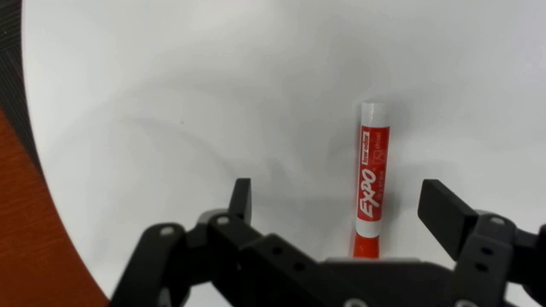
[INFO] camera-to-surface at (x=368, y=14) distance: 19.4 cm
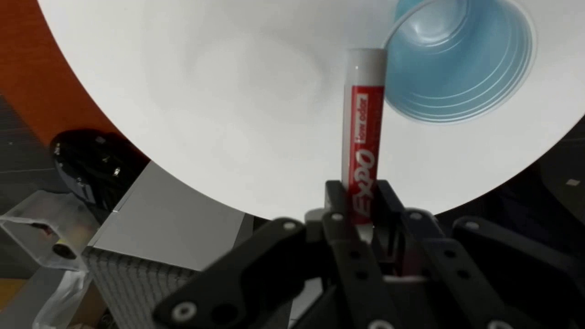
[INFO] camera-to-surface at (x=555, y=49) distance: 32.4 cm
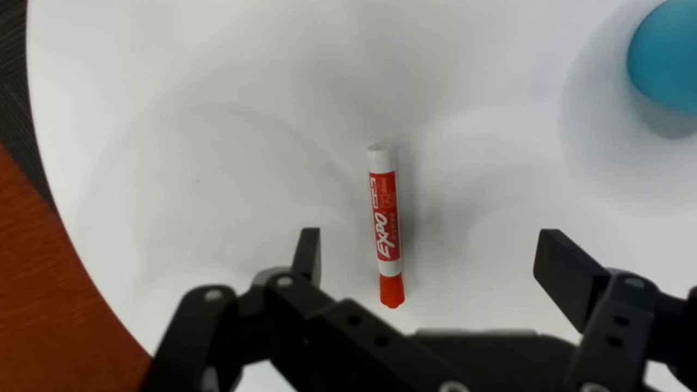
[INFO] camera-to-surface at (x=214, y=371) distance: 8.7 cm
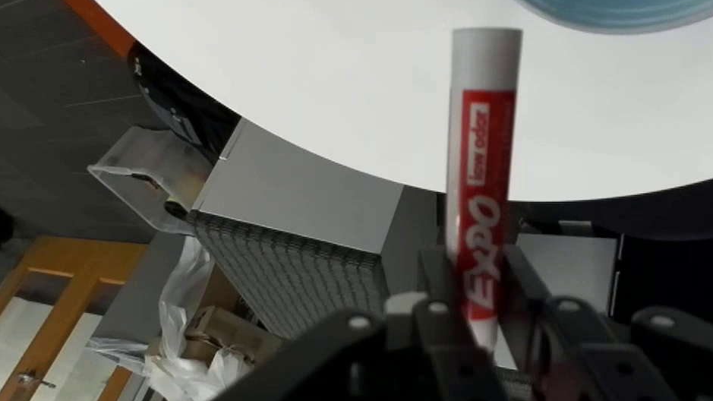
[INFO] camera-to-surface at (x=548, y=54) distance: 36.8 cm
